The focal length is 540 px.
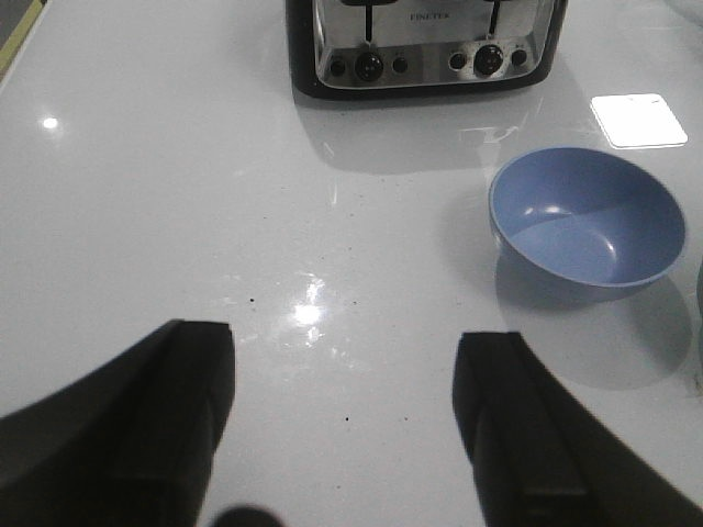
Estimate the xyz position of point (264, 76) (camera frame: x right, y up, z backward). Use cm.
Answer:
(-9.7, 17.9, -59.4)

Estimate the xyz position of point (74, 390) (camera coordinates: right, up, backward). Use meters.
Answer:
(-0.042, -0.023, -0.082)

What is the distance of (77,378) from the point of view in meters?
0.372

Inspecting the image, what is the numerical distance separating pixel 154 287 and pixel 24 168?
0.205m

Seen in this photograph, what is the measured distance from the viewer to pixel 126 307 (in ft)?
1.337

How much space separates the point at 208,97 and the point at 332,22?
0.543 feet

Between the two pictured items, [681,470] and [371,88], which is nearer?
[681,470]

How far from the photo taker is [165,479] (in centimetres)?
7.4

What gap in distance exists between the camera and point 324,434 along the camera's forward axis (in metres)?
0.344

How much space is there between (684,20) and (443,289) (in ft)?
1.650

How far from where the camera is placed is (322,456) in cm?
33.6

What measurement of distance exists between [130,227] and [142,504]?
1.372ft

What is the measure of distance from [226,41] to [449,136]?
30.0 cm

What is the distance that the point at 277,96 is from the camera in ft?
1.871

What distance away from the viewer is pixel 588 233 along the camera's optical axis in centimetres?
43.7

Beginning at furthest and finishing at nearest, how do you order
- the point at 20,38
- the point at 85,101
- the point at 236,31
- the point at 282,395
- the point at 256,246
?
1. the point at 20,38
2. the point at 236,31
3. the point at 85,101
4. the point at 256,246
5. the point at 282,395

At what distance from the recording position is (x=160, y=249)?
44.2 centimetres

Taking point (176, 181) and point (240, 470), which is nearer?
point (240, 470)

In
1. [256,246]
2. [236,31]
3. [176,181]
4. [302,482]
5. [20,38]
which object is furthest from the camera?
[20,38]

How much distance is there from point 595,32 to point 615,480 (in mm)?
674

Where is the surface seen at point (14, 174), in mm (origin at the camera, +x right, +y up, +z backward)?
(-312, 60, -502)

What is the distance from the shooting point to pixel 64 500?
65 millimetres

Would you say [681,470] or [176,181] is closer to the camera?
[681,470]
